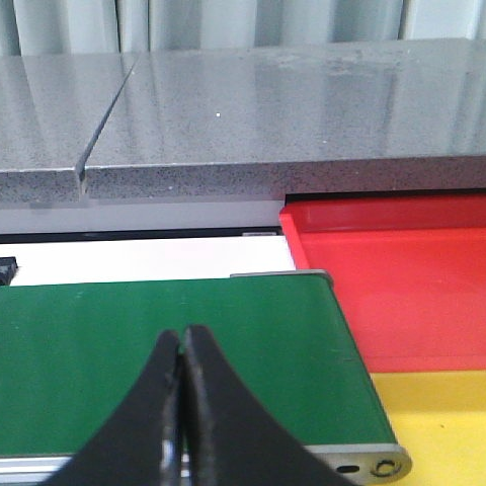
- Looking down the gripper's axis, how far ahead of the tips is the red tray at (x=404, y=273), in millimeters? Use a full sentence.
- Projected onto the approach axis, the distance from the fingertips to the red tray at (x=404, y=273) comes to 354 mm.
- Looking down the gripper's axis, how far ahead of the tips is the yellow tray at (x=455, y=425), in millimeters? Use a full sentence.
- Projected onto the approach axis, the distance from the fingertips to the yellow tray at (x=455, y=425) comes to 180 mm.
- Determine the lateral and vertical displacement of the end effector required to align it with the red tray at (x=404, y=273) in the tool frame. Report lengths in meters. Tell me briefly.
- Move 0.218 m right and 0.143 m down.
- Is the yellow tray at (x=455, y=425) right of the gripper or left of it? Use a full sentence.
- Measured against the claw, the yellow tray at (x=455, y=425) lies right.
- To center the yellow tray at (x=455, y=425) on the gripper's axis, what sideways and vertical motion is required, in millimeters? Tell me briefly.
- You'd move 186 mm right and 176 mm down.
